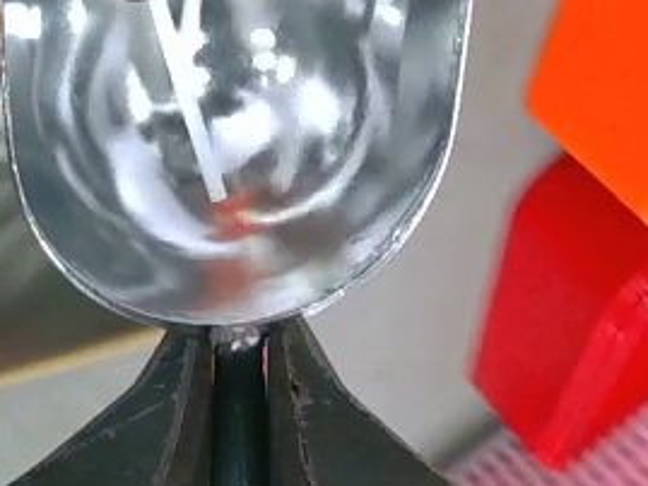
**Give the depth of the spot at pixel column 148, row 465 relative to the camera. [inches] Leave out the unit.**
3.4

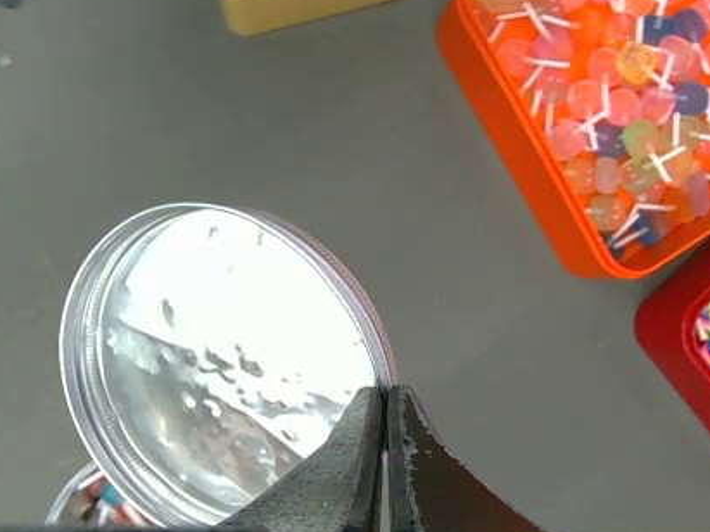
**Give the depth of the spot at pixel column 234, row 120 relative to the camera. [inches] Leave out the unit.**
15.2

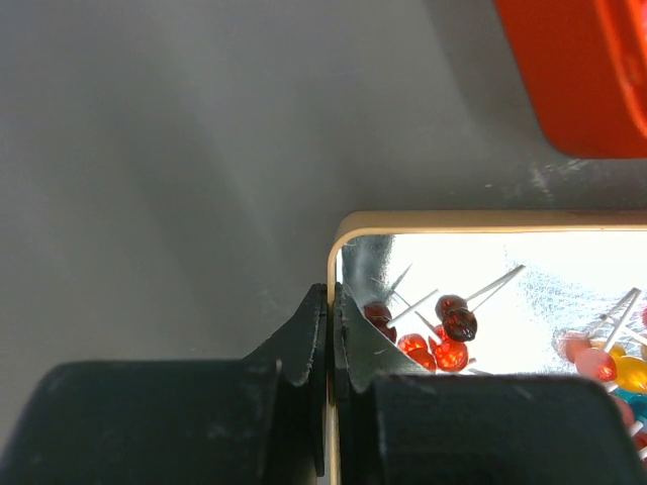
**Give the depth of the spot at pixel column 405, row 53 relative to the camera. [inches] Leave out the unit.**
6.0

